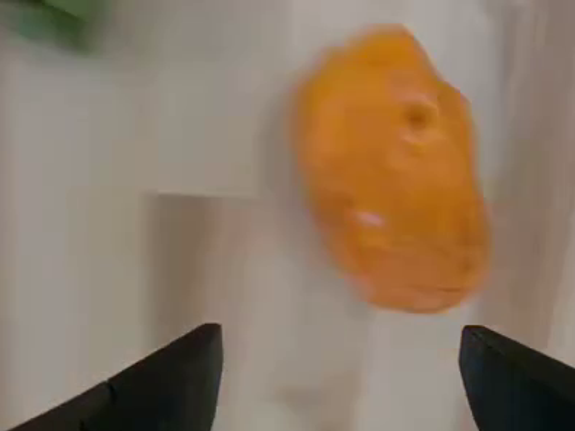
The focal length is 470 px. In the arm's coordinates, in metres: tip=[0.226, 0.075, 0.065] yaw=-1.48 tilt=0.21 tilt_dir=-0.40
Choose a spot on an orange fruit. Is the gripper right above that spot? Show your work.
Orange fruit: at (392, 189)
Spot straight below the gripper: (304, 275)
Error right in the picture ≈ 0.022 m
Error up in the picture ≈ 0.034 m
Picture right, in the arm's axes = (cos(yaw), sin(yaw)) = (cos(-1.48), sin(-1.48)) = (0.091, -0.996)
Picture up, in the arm's axes = (-sin(yaw), cos(yaw)) = (0.996, 0.091)
Move = error right · picture right + error up · picture up = 0.022 · (0.091, -0.996) + 0.034 · (0.996, 0.091) = (0.036, -0.019) m
New position = tip + move = (0.226, 0.075) + (0.036, -0.019) = (0.262, 0.056) m
Distance to move = √(0.036² + (-0.019)²) = 0.041 m
Lined up (within 0.02 m)? 0.041 ≥ 0.02, so no
